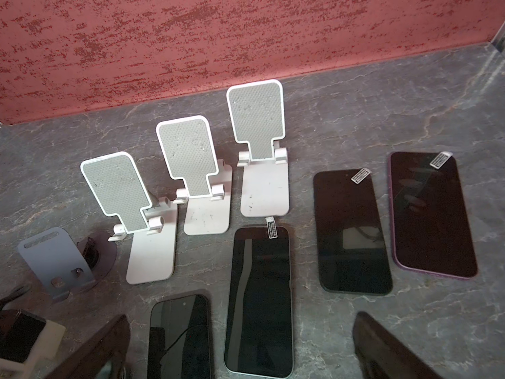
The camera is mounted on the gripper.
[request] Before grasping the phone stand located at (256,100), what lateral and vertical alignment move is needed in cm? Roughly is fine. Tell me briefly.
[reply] Go 3 centimetres to the right and 6 centimetres up.
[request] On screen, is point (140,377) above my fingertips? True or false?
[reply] False.
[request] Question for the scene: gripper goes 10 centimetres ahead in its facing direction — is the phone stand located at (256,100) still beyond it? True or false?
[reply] true
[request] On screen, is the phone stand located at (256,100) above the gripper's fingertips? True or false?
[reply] True.
